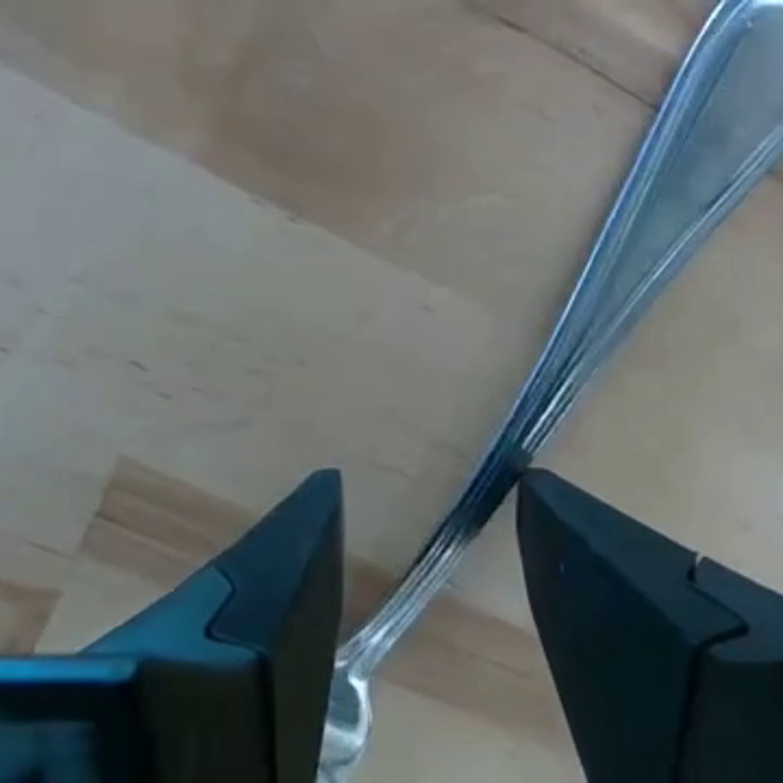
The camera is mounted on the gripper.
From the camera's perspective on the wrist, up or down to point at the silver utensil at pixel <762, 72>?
up
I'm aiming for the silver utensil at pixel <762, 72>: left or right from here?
right
